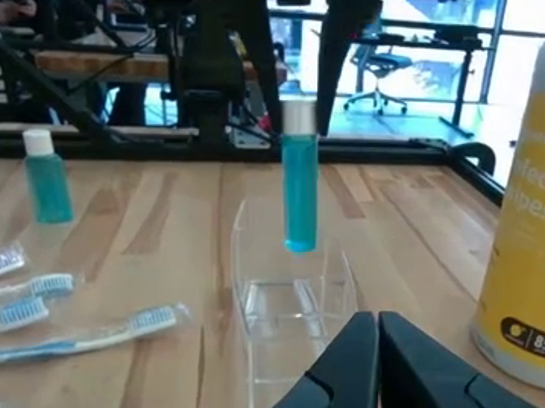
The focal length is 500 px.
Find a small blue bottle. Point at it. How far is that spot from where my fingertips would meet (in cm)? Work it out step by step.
Where the fingertips would meet: pixel (387, 336), depth ≈ 10.9 cm
Small blue bottle: pixel (43, 161), depth ≈ 46.4 cm
Ahead = object depth − fingertip depth = 46.4 − 10.9 = 35.5 cm
Right of the fingertips ≈ -29.1 cm
Down from the fingertips ≈ -10.5 cm
Distance = √(ahead² + right² + down²) = √(35.5² + (-29.1)² + (-10.5)²) = 47.1 cm
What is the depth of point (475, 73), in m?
4.672
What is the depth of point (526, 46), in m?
4.556
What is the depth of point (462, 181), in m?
0.711
